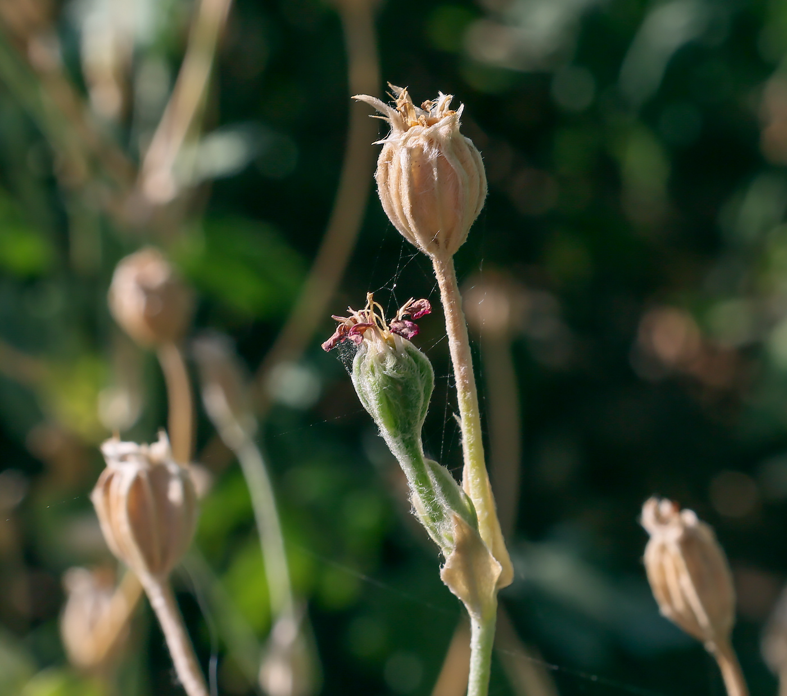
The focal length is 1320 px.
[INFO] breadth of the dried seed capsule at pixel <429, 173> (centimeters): 1.2
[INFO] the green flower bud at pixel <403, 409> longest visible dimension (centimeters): 2.9
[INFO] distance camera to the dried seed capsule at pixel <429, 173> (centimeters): 14.6
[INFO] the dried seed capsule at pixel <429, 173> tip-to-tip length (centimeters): 1.9
